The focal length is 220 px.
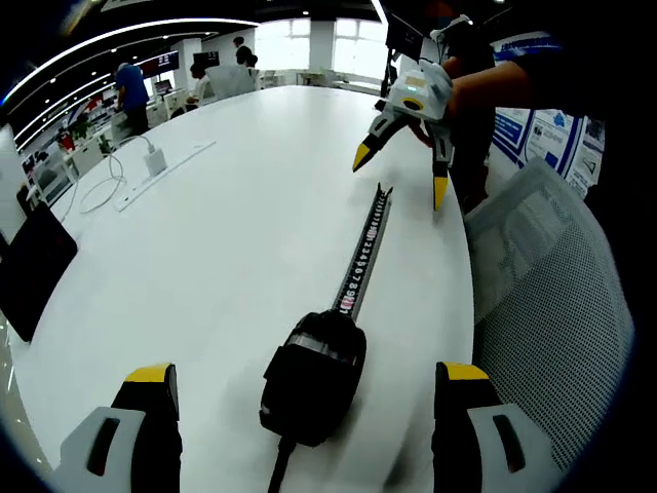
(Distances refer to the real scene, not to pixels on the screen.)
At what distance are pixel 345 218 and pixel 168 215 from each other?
0.265 m

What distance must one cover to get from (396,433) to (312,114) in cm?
85.2

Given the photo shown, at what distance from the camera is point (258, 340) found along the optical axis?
0.179 m

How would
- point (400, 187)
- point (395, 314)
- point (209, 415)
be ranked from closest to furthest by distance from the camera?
1. point (209, 415)
2. point (395, 314)
3. point (400, 187)

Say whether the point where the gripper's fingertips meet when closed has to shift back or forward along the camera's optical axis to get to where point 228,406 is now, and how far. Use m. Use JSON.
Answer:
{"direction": "forward", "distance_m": 0.023}

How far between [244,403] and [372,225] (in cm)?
24.0

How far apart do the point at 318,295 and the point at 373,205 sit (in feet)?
0.502

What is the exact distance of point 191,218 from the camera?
10.72 inches

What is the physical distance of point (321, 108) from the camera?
0.743m

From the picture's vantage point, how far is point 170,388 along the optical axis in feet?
0.235

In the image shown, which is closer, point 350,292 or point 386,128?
point 350,292

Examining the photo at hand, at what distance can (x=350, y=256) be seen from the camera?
0.246 m

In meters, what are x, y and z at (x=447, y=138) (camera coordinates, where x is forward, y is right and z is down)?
(0.239, 0.190, -0.176)

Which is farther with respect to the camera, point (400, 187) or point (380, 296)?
point (400, 187)

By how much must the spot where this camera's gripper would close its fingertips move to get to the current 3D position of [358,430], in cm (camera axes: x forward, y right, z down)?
(1.8, 3.1, 7.8)

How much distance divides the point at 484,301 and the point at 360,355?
0.248 meters

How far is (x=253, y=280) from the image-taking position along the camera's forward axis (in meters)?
0.217

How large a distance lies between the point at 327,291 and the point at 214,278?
12.1 cm

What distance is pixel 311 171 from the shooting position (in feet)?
1.199

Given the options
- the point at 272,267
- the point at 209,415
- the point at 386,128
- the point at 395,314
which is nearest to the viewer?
the point at 209,415

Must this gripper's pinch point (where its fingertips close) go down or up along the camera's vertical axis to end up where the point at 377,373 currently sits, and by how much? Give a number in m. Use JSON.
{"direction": "down", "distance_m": 0.039}

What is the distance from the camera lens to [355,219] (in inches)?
11.35

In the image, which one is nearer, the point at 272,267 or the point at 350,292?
the point at 350,292

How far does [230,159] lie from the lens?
1.275ft

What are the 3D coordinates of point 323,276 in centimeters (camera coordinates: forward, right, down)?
(22.6, 0.8, 1.7)

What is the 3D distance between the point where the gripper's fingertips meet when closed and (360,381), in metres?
0.072

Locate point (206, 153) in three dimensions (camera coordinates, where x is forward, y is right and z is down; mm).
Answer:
(415, -251, -244)
